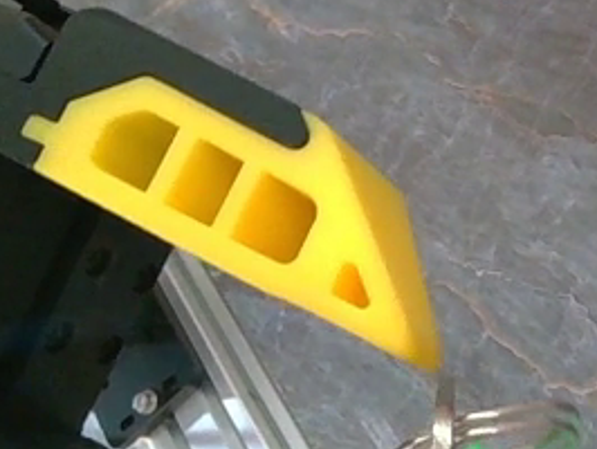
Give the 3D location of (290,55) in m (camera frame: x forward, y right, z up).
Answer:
(0.546, -0.004, 0.104)

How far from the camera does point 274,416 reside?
475mm

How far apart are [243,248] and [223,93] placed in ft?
0.076

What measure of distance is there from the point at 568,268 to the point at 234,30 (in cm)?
28.2

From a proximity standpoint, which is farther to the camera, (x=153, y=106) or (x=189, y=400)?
(x=189, y=400)

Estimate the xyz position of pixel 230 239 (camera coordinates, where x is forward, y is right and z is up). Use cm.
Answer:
(12.6, -0.9, -0.2)

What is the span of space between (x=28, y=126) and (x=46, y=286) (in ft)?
0.154

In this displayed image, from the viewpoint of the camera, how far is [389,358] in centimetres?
44.7

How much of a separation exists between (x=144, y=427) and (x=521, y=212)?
9.67 inches

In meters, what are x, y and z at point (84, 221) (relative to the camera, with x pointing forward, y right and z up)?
(0.176, -0.040, 0.001)

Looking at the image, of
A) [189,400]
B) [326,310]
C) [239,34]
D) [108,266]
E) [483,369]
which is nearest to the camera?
[326,310]

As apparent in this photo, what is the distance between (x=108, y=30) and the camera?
13.6cm

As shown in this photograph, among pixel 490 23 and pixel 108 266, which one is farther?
pixel 490 23

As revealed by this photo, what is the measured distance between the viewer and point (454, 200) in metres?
0.452

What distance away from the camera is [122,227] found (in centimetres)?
18.1

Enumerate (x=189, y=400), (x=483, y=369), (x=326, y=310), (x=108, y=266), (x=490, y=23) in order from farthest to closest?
(x=189, y=400) > (x=490, y=23) > (x=483, y=369) > (x=108, y=266) > (x=326, y=310)

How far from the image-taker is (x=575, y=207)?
0.414 metres

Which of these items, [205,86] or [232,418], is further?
[232,418]

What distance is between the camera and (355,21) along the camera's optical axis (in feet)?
1.724

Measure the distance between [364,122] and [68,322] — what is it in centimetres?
33.9

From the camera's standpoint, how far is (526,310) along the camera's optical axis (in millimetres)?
413

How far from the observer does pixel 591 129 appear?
0.421m

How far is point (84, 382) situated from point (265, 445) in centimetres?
29.9
